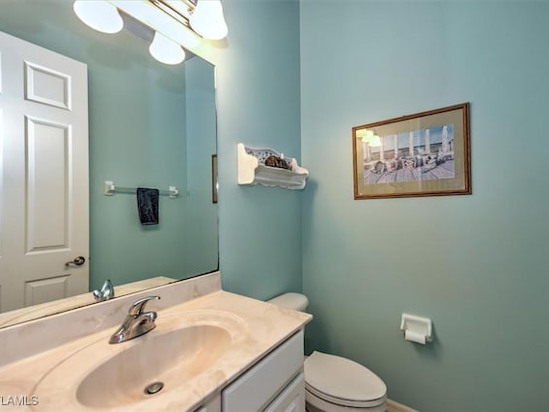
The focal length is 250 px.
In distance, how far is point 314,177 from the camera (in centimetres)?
178

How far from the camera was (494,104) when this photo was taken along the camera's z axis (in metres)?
1.18

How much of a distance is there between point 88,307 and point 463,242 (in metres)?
1.65

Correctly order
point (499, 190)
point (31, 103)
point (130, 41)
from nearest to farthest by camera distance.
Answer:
point (31, 103)
point (130, 41)
point (499, 190)

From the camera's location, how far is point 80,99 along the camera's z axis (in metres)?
0.86

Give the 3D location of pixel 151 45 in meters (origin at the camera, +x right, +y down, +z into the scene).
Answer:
(-0.51, -0.67, 1.05)

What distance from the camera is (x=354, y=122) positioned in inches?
63.0

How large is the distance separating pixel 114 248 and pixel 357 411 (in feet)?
4.06

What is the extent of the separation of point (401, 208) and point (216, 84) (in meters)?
1.22

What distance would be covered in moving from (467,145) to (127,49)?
5.24 feet

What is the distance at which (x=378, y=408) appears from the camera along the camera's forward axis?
1.12 metres

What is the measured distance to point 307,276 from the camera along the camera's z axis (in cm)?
182

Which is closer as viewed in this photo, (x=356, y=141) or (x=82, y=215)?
(x=82, y=215)

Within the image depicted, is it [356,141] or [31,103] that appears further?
[356,141]

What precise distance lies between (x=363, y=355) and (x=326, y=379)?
469 millimetres

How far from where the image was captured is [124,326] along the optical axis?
805 millimetres

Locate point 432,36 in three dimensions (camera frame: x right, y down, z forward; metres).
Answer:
(0.86, -0.92, 1.34)

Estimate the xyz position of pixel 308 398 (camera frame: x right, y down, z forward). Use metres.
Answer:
(0.17, 0.95, 1.22)

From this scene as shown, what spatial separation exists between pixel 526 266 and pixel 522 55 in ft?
3.20

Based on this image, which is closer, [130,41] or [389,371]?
[130,41]

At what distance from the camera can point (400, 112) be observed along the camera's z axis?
56.4 inches

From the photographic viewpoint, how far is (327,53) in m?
1.71

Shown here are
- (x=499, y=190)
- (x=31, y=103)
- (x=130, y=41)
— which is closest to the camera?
(x=31, y=103)
